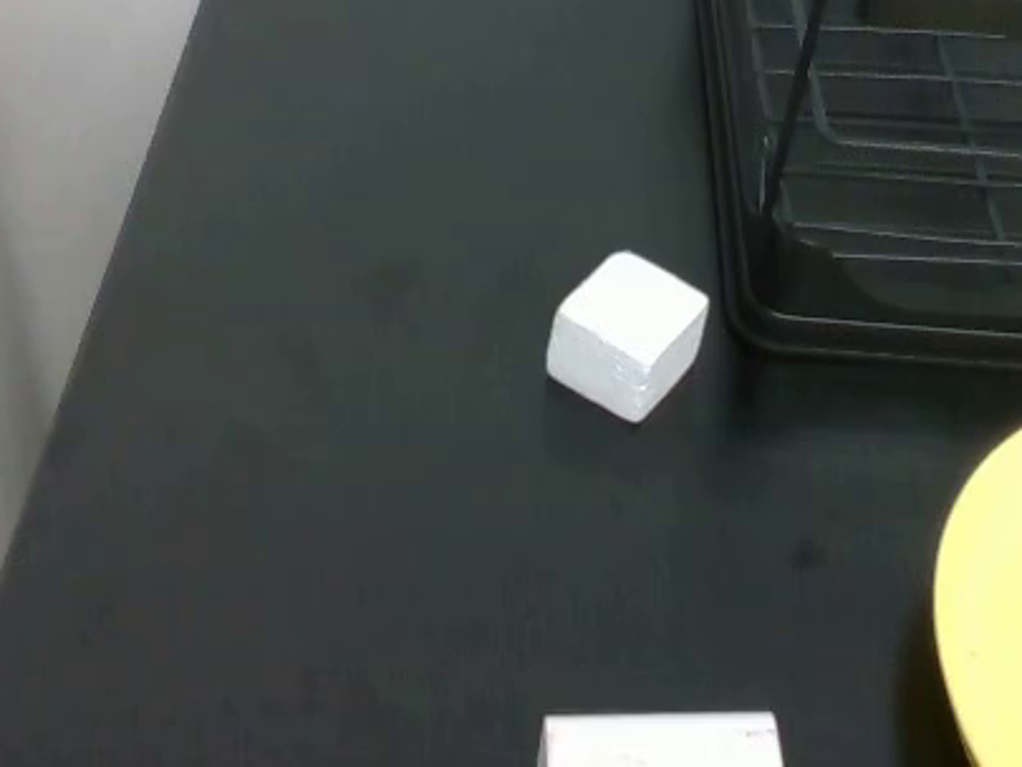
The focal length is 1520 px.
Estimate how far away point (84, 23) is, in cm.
72.2
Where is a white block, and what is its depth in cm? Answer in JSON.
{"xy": [627, 334], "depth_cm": 43.9}
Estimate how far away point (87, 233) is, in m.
0.806
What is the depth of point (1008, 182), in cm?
56.1
